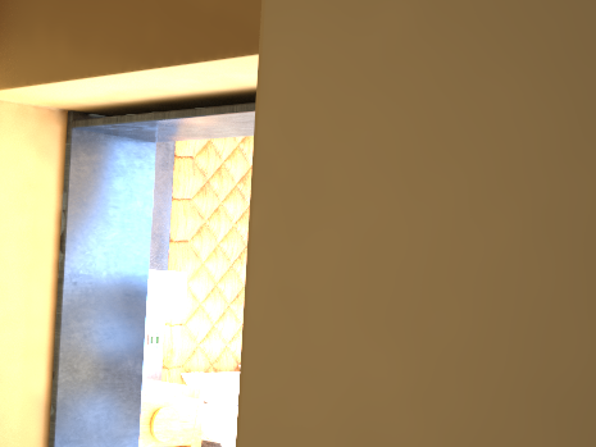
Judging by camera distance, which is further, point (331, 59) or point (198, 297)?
point (198, 297)

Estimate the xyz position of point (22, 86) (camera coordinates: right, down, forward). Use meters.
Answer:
(-1.23, -0.62, 5.04)

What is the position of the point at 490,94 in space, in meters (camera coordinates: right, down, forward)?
(0.11, -0.08, 0.71)

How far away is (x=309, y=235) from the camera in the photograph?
79cm

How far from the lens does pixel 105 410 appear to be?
19.2ft

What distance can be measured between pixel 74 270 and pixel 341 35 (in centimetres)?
505

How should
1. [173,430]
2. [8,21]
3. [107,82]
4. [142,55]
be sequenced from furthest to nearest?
1. [173,430]
2. [8,21]
3. [107,82]
4. [142,55]

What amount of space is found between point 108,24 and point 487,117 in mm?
4141

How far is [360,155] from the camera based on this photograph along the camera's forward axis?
2.51ft

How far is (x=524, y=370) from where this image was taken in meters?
0.67

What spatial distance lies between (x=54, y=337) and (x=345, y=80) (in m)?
5.06

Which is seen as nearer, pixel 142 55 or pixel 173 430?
pixel 142 55

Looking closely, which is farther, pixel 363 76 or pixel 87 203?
pixel 87 203

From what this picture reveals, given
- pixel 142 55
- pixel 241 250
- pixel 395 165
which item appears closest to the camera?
pixel 395 165

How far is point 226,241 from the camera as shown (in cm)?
821

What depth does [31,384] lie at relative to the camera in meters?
5.52

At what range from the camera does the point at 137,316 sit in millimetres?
6009

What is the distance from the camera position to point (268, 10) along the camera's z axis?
0.83 meters

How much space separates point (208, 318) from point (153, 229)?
81 cm

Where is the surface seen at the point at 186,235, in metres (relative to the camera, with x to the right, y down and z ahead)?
(-0.78, 0.08, 7.89)

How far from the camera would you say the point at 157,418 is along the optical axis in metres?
6.82

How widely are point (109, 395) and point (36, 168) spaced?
1.25 m

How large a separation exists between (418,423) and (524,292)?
108 mm
